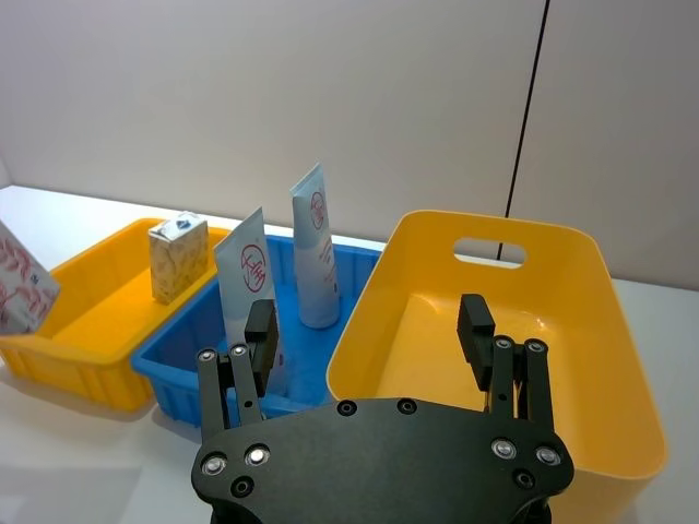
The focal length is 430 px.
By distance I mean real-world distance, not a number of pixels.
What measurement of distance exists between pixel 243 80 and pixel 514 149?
0.39 m

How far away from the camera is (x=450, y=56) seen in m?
0.52

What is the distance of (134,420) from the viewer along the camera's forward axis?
38.3cm

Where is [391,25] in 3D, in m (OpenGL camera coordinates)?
(0.049, 0.288, -0.523)

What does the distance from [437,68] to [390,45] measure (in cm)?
6.5

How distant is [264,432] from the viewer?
11.8 cm

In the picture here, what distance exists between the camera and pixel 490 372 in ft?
0.50

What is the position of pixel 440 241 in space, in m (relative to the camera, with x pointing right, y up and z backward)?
(0.100, 0.020, -0.483)

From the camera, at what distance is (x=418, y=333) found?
480mm

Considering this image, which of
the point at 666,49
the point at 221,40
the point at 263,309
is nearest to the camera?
the point at 263,309

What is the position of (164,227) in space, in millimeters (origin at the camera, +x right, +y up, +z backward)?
(-203, 35, -465)

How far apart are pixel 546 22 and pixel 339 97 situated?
0.26 m

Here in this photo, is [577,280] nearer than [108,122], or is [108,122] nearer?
[577,280]

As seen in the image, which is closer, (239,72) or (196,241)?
(196,241)

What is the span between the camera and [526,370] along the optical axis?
14.8cm

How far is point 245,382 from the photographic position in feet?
0.48

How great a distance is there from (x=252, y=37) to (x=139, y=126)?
0.25 metres

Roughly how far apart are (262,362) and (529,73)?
1.647 ft

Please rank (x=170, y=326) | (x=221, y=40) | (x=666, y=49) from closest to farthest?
(x=170, y=326) → (x=666, y=49) → (x=221, y=40)

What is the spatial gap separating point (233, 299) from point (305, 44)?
39.9 centimetres

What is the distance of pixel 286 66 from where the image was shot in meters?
0.58

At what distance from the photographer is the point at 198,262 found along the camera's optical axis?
511mm

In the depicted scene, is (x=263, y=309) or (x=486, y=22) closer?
(x=263, y=309)
